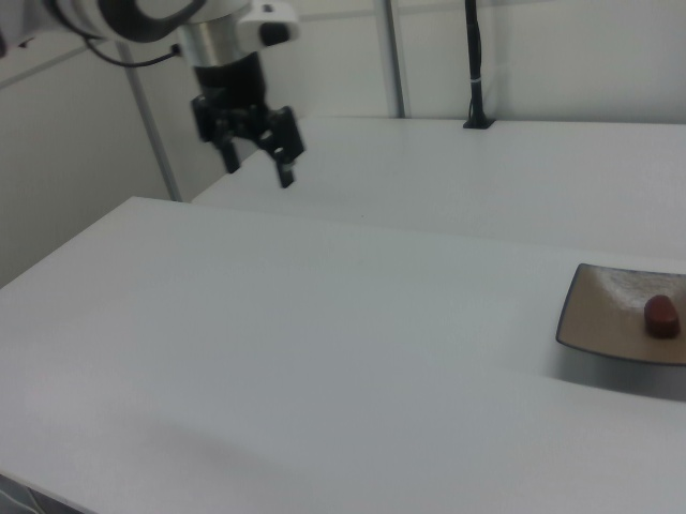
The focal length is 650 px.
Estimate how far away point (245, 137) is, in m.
0.778
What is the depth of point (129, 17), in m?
0.577
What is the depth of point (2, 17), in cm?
60.1
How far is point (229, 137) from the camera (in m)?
0.828
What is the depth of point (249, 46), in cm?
68.8
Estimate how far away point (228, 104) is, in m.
0.724
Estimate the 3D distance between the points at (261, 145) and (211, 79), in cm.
9.5
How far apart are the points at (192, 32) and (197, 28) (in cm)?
0.8
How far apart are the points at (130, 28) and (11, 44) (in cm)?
12.7
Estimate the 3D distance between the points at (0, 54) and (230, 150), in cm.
29.1
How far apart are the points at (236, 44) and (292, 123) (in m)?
0.109
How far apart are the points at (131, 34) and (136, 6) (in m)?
0.029
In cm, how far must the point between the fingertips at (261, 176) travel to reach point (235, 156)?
4.7
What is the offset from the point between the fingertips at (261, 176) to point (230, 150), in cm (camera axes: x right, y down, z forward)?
-3.9, -3.4, 0.5
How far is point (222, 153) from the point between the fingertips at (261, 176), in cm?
5.6
